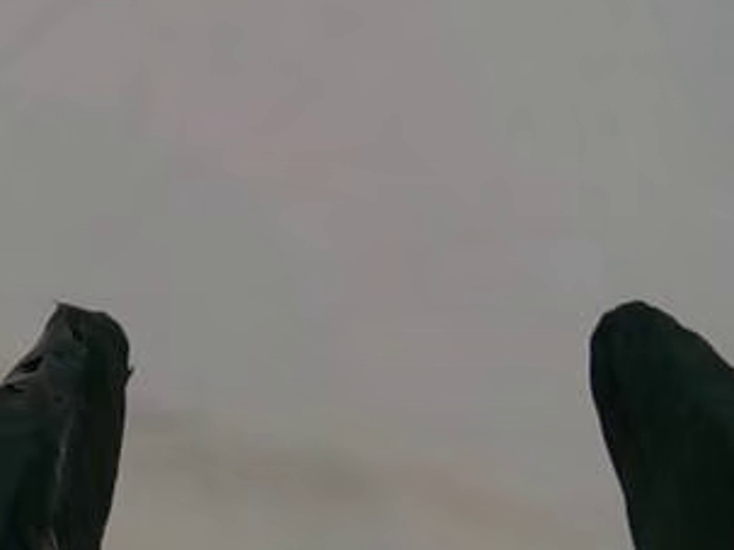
farther target (point [723, 410], point [265, 318]) - point [265, 318]
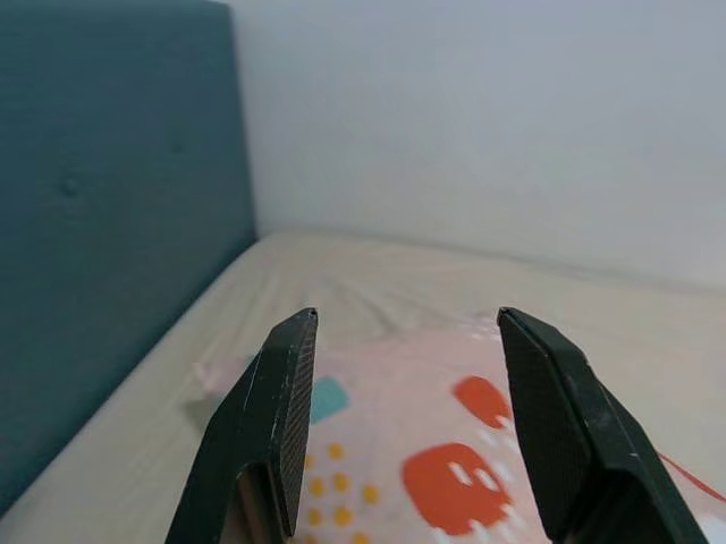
farther target (point [337, 51], point [611, 417]) - point [337, 51]
